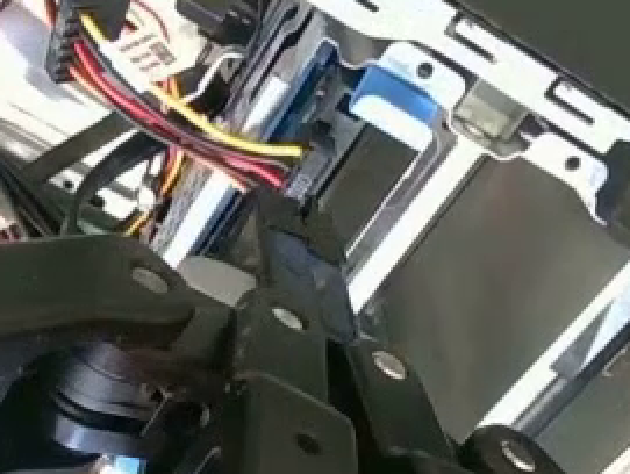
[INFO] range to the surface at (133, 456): 10.8 centimetres
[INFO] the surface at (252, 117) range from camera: 19.7 centimetres
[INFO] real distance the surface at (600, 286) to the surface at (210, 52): 16.2 centimetres
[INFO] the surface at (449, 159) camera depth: 19.4 centimetres
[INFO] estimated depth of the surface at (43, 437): 10.3 centimetres
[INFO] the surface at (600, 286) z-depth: 19.9 centimetres
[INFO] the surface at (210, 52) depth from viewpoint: 30.9 centimetres
